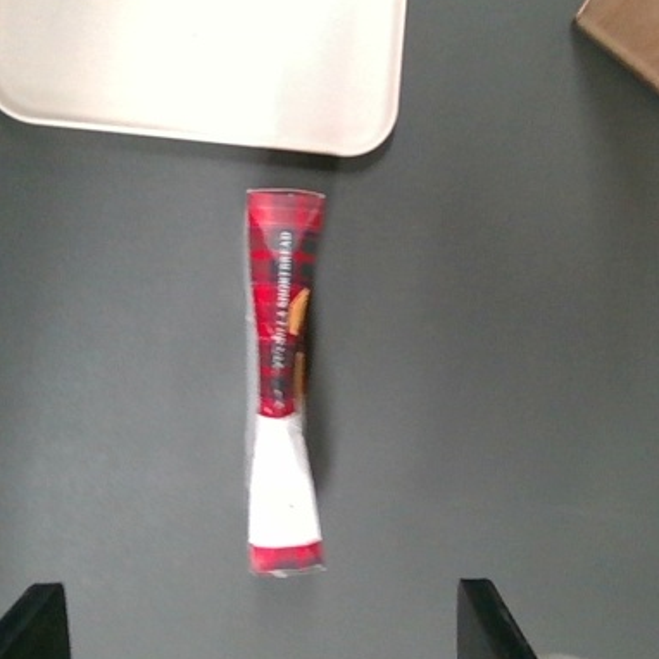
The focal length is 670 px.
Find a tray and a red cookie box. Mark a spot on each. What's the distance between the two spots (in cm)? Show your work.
Tray: at (195, 38), depth: about 42.4 cm
Red cookie box: at (282, 383), depth: about 35.0 cm
Difference across the image: about 22.6 cm
Depth difference = 42.4 - 35.0 = 7.4 cm
Distance = sqrt(difference across the image^2 + depth difference^2) = sqrt(22.6^2 + 7.4^2) = 23.8 cm
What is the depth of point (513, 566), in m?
0.500
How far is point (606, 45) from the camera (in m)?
0.457
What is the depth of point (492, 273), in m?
0.471
